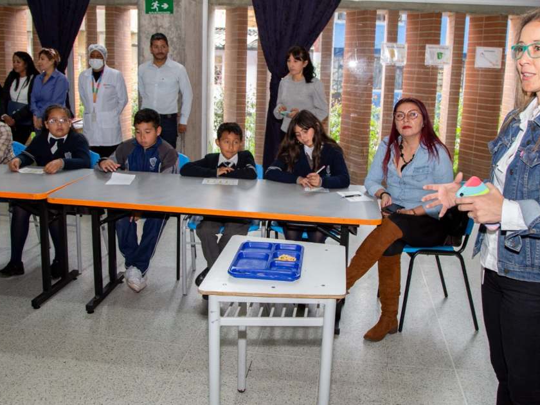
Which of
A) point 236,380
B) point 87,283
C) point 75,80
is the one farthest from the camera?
point 75,80

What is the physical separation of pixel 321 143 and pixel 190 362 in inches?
59.8

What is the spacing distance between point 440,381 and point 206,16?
13.4 feet

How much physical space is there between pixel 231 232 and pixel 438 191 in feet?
6.48

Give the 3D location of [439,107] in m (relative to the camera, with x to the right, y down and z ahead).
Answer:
(1.63, -0.92, 5.77)

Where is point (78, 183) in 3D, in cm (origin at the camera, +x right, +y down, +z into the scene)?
(-110, -11, 339)

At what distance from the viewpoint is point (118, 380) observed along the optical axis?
2606 millimetres

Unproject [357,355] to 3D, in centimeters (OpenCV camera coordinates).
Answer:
(42, 75, 291)

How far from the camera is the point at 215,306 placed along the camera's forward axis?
195 cm

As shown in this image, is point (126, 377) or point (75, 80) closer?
point (126, 377)

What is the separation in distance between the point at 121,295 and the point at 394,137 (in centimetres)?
183

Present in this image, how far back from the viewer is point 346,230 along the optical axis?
9.57 feet

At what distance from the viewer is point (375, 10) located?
5.48 metres

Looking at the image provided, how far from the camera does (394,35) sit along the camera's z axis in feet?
18.2

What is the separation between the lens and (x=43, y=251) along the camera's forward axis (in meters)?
3.37

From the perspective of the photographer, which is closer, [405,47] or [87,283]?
[87,283]

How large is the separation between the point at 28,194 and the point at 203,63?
3002 millimetres

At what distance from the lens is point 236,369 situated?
2.73 meters

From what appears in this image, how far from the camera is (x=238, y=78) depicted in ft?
18.9

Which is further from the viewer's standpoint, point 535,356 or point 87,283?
point 87,283

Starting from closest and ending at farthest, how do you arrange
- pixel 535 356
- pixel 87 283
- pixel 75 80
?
1. pixel 535 356
2. pixel 87 283
3. pixel 75 80

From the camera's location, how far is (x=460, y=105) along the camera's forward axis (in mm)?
5771

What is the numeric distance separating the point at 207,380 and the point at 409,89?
3.91 meters
